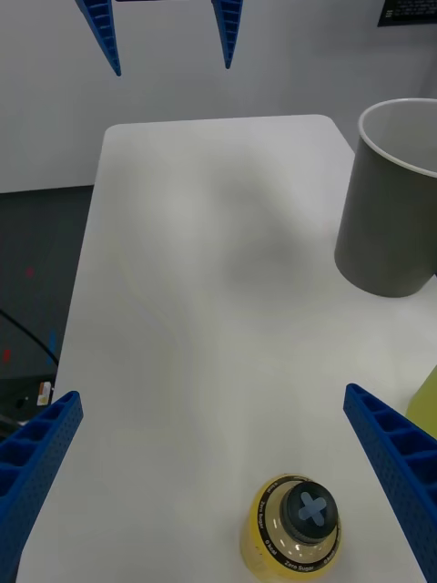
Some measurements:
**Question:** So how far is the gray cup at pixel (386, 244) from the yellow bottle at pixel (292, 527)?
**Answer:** approximately 15.8 inches

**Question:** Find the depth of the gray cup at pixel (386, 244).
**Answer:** approximately 19.2 inches

